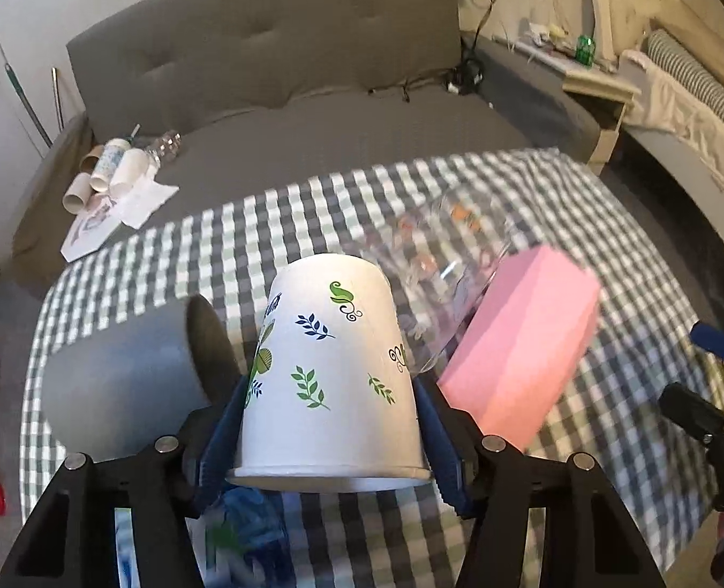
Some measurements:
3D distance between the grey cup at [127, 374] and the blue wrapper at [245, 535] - 98 mm
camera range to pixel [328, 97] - 795 mm
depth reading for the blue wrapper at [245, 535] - 124 mm
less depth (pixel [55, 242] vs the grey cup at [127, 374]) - the grey cup at [127, 374]
